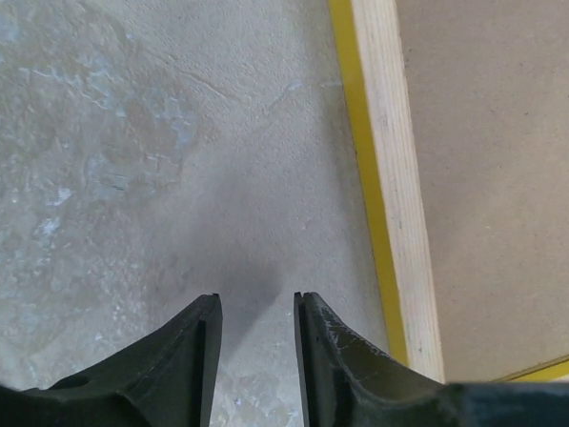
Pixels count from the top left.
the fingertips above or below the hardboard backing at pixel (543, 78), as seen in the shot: below
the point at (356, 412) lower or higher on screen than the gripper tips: lower
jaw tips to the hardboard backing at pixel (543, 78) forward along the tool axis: 3 inches
